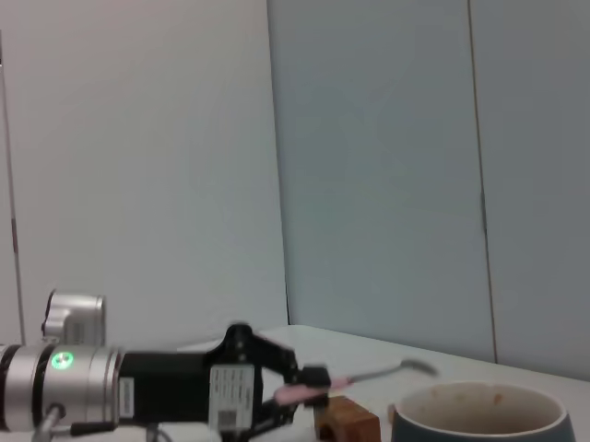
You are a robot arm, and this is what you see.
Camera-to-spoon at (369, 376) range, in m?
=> 0.634
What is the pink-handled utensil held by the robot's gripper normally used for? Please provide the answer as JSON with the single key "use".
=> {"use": "scooping or stirring food or drink"}
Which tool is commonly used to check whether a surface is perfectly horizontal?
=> A spirit level
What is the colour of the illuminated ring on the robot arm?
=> Green
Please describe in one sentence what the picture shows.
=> A robotic arm with a black gripper holds a pink-handled utensil near a round, dark-sided container with a pale interior, with a brown block nearby and plain pale panels in the background.
